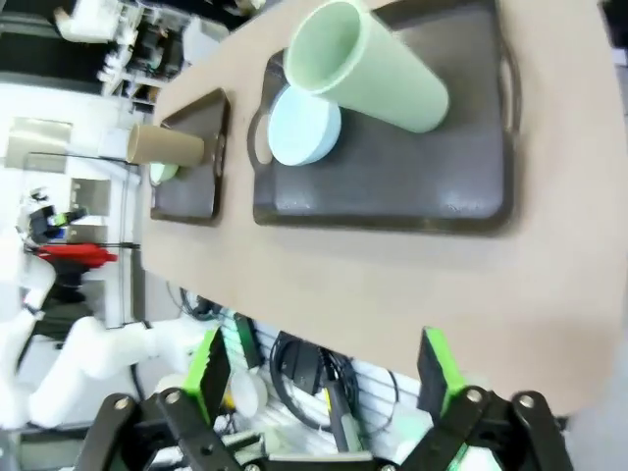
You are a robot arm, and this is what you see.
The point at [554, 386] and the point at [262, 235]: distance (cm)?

About 46.7 centimeters.

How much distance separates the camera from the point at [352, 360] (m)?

About 0.625 meters.

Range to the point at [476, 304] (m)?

About 0.323 meters.

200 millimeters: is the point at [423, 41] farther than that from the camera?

Yes.

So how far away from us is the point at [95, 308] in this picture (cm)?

About 365.6 centimeters.

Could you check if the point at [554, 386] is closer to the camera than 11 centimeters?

No.

